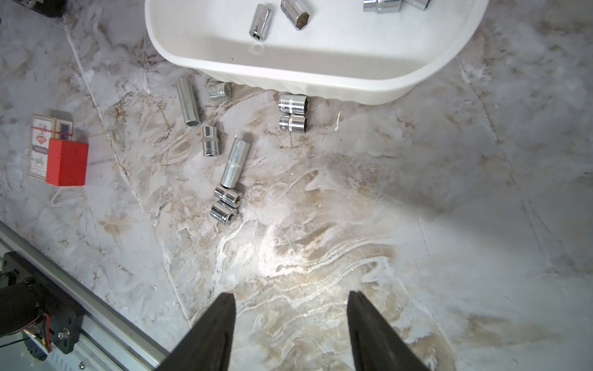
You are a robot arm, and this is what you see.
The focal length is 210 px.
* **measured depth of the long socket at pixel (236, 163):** 21 cm
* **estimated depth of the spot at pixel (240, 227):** 23 cm
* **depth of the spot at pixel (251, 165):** 22 cm
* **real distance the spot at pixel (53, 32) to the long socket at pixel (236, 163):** 39 cm
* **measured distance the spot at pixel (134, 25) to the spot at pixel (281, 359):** 42 cm
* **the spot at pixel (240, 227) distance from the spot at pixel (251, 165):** 6 cm
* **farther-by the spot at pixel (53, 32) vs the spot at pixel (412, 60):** 15 cm
